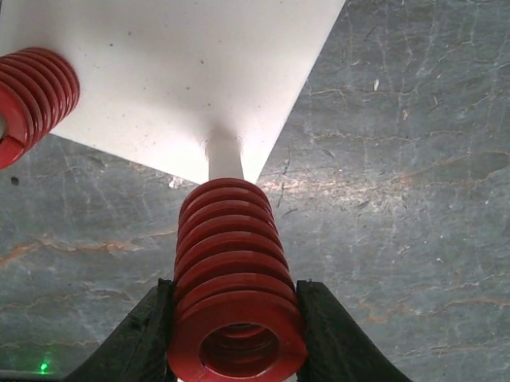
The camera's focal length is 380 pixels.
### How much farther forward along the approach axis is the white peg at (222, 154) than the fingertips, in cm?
8.1

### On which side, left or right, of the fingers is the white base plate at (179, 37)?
left

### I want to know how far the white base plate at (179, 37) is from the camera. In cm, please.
15.1

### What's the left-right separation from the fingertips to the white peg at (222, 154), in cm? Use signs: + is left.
+1.0

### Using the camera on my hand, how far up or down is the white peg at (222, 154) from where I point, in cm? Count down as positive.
-1.4

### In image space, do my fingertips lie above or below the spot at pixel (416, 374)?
above

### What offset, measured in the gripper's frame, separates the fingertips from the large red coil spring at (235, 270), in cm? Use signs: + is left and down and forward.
+0.3, -1.4, +0.2

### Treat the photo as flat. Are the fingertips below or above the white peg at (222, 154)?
below

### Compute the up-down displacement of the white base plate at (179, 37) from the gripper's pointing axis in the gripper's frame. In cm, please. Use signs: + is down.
-6.0

